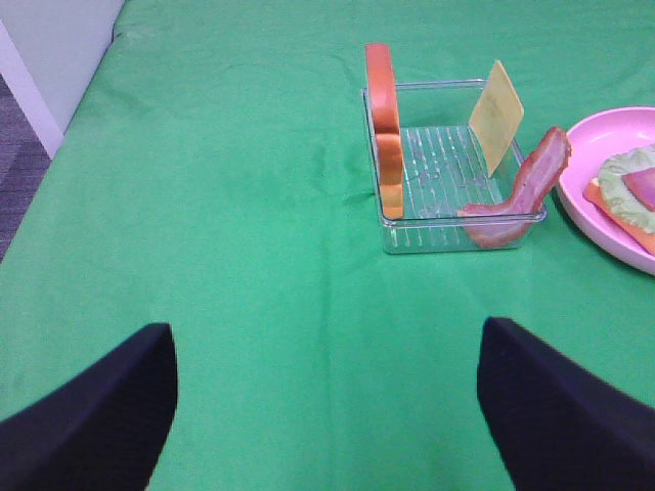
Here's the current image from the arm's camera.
* **pixel [140, 340] vs pixel [596, 274] closest:** Pixel [140, 340]
* **point-to-point distance pixel [271, 352]–pixel [596, 274]:** 27.7 cm
* **range to pixel [271, 352]:** 38.7 cm
* **pixel [469, 441] depth beyond pixel [511, 462]:** 23.8 cm
